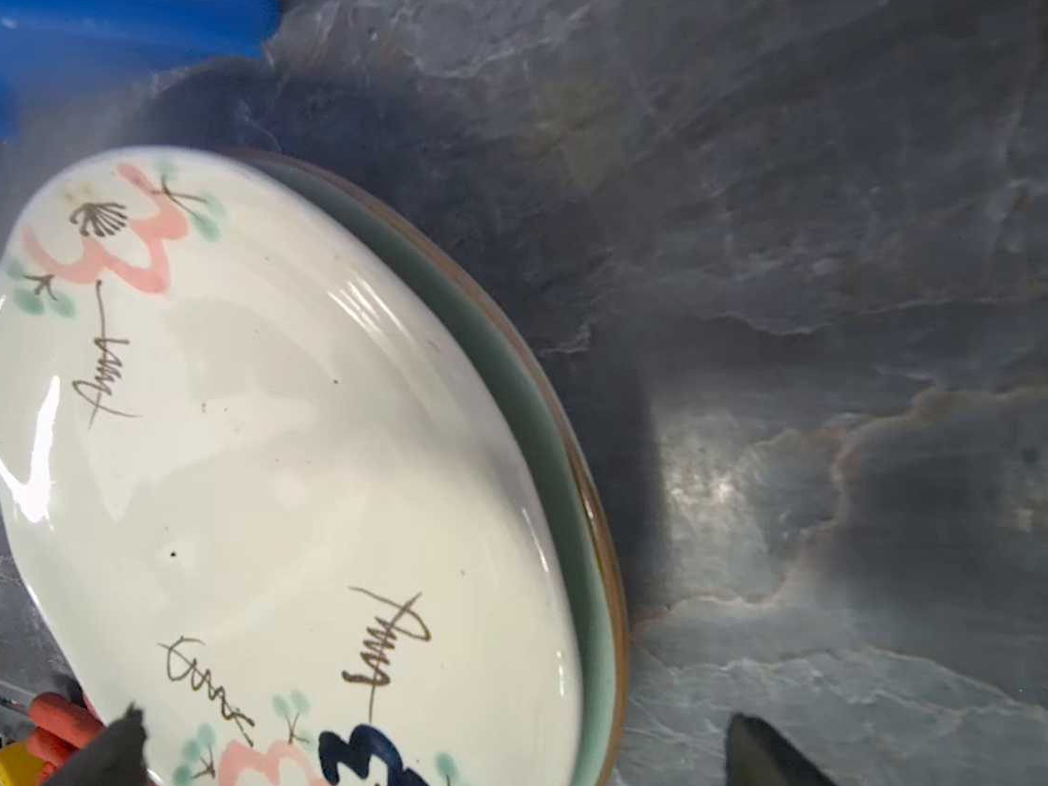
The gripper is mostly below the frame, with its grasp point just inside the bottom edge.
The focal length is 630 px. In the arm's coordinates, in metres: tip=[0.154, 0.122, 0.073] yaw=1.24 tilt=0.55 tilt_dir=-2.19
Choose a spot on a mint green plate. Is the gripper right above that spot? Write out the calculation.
Mint green plate: pixel (579, 475)
Going straight down, the gripper lands at: (517, 623)
Error right in the image ~ 0.008 m
Error up in the image ~ 0.028 m
Image right, in the arm's axes = (cos(yaw), sin(yaw)) = (cos(1.24), sin(1.24)) = (0.325, 0.946)
Image up, in the arm's axes = (-sin(yaw), cos(yaw)) = (-0.946, 0.325)
Move = error right * image right + error up * image up = 0.008 * (0.325, 0.946) + 0.028 * (-0.946, 0.325) = (-0.024, 0.017) m
Goal = tip + move = (0.154, 0.122) + (-0.024, 0.017) = (0.130, 0.139) m
Distance to move = sqrt((-0.024)**2 + 0.017**2) = 0.029 m
Lined up (within 0.02 m)? 0.029 >= 0.02, so no
